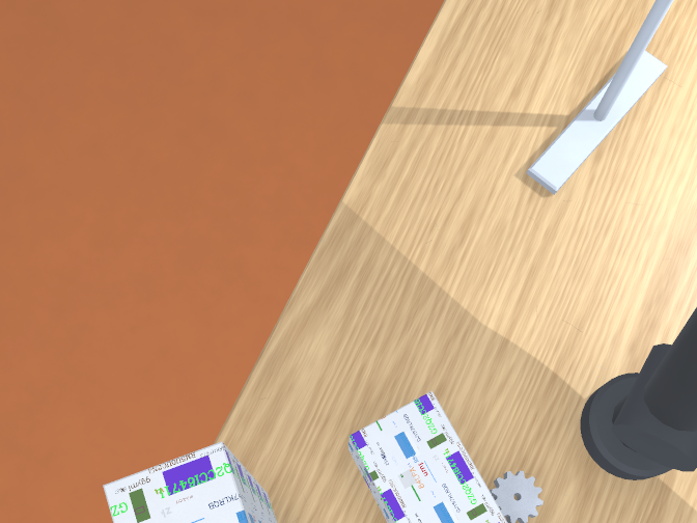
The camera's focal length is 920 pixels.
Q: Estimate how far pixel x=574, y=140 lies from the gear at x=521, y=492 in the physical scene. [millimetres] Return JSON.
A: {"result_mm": 298}
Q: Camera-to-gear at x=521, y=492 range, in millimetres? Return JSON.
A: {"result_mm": 684}
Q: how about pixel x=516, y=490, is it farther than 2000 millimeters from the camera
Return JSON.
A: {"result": false}
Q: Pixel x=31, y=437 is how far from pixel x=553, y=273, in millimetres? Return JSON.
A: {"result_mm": 1037}
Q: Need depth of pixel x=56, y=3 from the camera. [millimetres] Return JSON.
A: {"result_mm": 1754}
